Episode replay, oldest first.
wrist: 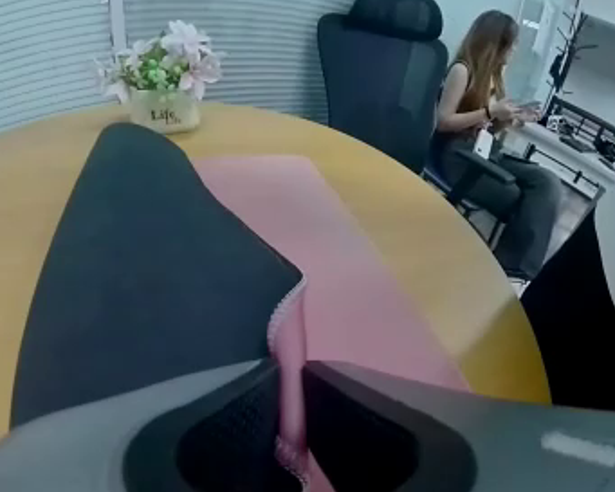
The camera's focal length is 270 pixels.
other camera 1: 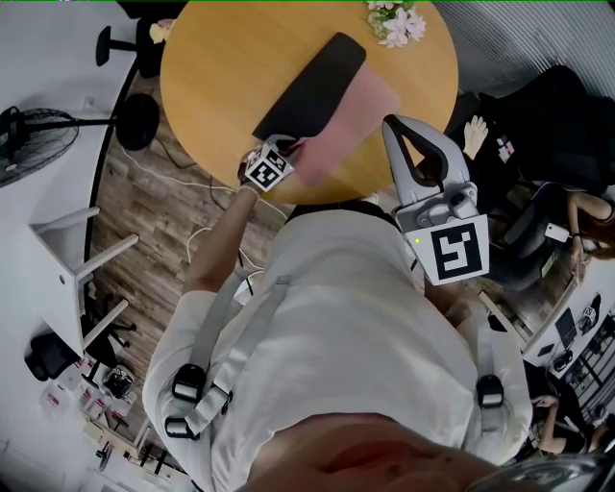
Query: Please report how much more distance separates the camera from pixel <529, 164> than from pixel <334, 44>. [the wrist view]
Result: Roughly 15.7 centimeters
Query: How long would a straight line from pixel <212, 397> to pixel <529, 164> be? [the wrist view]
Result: Roughly 126.8 centimeters
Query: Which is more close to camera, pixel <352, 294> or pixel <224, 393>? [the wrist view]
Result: Pixel <224, 393>
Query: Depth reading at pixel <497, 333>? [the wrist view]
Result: Roughly 19.4 centimeters
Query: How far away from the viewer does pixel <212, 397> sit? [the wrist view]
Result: Roughly 7.4 centimeters
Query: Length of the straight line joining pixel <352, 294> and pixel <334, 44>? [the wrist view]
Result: Roughly 85.6 centimeters
